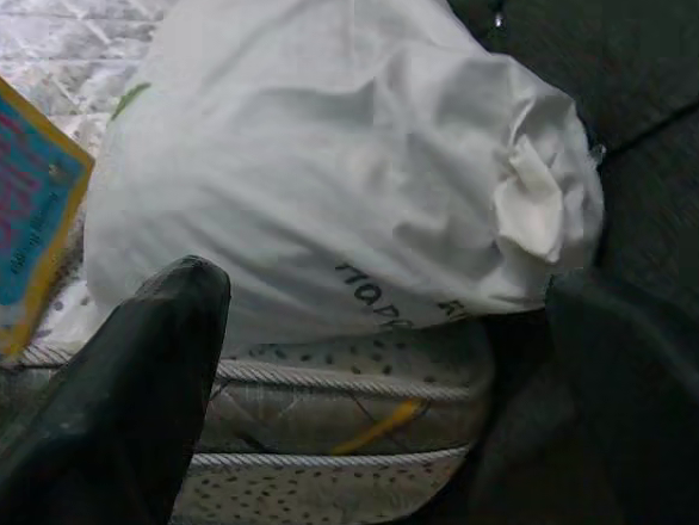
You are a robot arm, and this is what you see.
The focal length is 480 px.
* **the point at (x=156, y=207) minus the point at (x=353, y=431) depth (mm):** -64
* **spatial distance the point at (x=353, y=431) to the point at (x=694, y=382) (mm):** 308
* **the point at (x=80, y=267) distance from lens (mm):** 350
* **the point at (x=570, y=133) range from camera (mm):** 281
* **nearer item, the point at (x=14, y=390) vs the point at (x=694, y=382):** point at (x=694, y=382)
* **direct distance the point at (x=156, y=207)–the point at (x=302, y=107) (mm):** 102
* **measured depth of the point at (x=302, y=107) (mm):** 284
